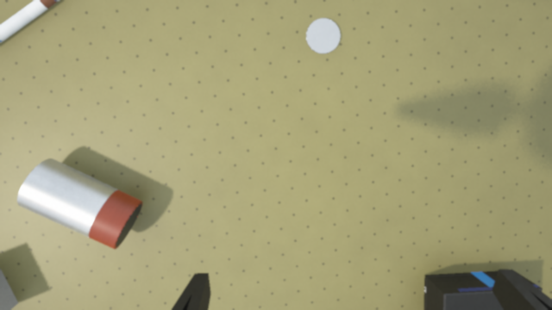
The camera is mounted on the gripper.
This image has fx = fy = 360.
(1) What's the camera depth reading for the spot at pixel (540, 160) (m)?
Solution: approx. 0.26 m
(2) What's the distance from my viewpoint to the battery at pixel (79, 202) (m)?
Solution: approx. 0.21 m
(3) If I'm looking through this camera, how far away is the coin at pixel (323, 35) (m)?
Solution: approx. 0.24 m
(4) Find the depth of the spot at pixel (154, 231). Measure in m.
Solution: approx. 0.25 m
